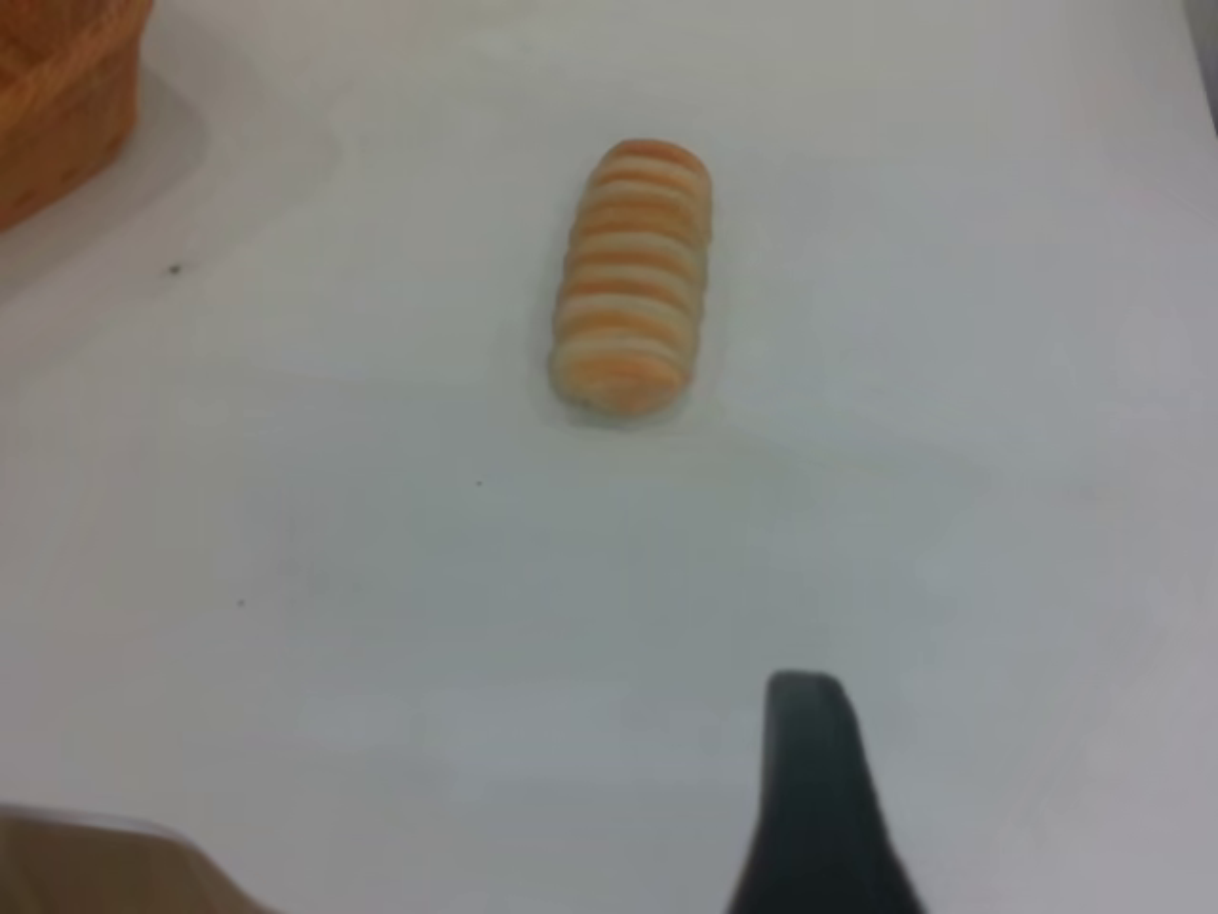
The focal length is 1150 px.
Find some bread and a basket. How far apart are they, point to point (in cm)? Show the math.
Bread: pixel (628, 315), depth ≈ 48.8 cm
Basket: pixel (69, 52), depth ≈ 48.1 cm
Difference across the image ≈ 25.4 cm
Depth difference = 48.8 - 48.1 = 0.7 cm
Straight-line distance = √(difference across the image² + depth difference²) = √(25.4² + 0.7²) = 25.4 cm
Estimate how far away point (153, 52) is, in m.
0.608
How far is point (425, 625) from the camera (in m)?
0.453
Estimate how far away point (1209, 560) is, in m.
0.489
